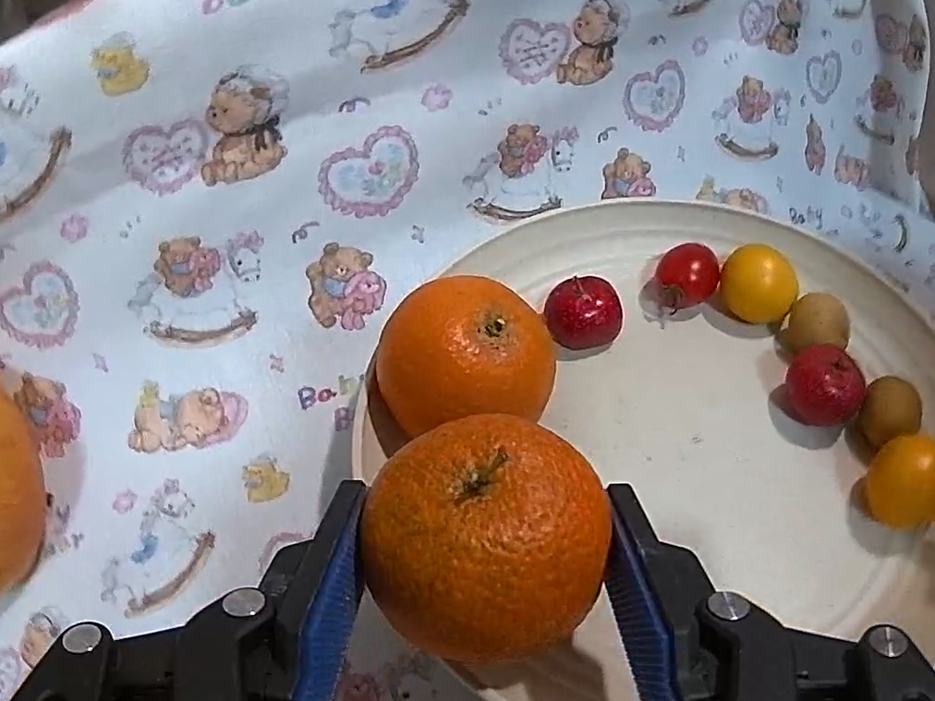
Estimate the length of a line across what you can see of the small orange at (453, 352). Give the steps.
Actual size ≈ 4.8 cm
Endpoints: (375, 363), (551, 340)
Apparent size = sqrt((551 - 375)^2 + (363 - 340)^2) = 177 px
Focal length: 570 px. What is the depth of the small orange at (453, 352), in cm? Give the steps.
Distance from the camera = focal length * actual size / apparent size = 570 * 4.8 / 177 = 15.5 cm
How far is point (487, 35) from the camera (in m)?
0.174
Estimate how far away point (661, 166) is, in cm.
24.5
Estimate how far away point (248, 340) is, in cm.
19.9
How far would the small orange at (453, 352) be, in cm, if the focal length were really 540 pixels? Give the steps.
Distance from the camera = focal length * actual size / apparent size = 540 * 4.8 / 177 = 14.6 cm
